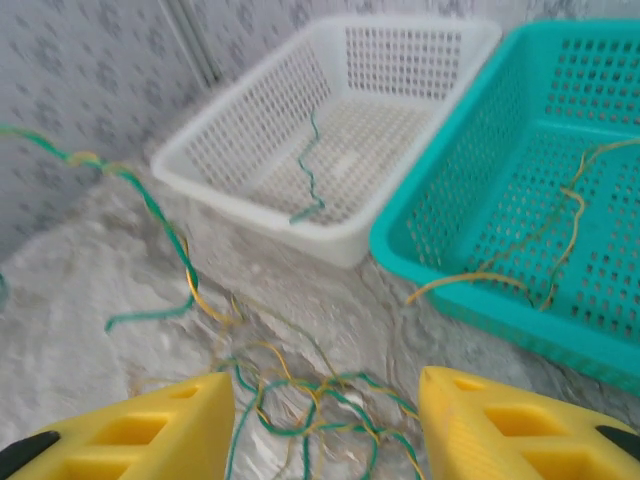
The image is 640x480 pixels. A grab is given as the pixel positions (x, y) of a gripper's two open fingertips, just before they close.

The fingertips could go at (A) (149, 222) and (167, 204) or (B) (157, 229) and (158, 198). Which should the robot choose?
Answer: A

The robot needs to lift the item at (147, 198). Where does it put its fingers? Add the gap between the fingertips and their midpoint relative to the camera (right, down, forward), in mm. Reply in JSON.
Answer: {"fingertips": [[148, 220], [168, 206]], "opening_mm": 31, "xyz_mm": [-216, -36, 517]}

